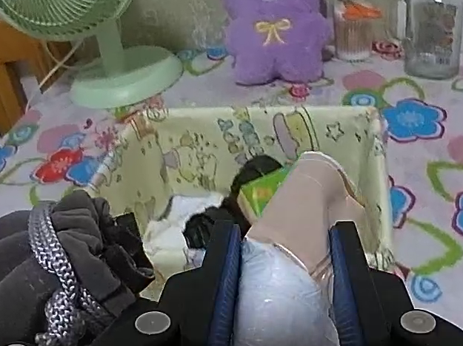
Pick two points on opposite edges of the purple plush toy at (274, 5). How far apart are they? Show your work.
Actual size ≈ 12.3 cm
Edges: (227, 8), (319, 3)
Apparent size = √((319 − 227)² + (8 − 3)²) = 92 px
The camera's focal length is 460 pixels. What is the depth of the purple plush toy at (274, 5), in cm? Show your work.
Distance from the camera = focal length × actual size / apparent size = 460 × 12.3 / 92 = 61.5 cm
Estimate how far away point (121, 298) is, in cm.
10.4
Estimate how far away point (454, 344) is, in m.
0.070
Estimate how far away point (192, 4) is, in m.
0.697
